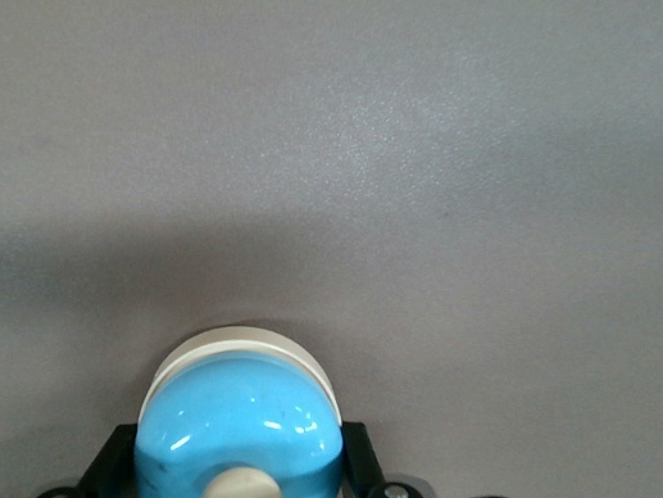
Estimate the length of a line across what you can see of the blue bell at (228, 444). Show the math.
True span: about 5.3 cm
Edge pixels: (136, 437), (342, 454)
Apparent span = sqrt((342 - 136)^2 + (454 - 437)^2) = 207 px
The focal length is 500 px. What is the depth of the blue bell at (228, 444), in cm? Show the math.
Distance = focal length * true span / apparent span = 500 * 5.3 / 207 = 12.8 cm
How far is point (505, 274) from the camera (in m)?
0.162
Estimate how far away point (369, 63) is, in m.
0.152
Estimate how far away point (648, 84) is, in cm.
15.8
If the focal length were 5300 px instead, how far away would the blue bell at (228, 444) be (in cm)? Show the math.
Distance = focal length * true span / apparent span = 5300 * 5.3 / 207 = 135.7 cm
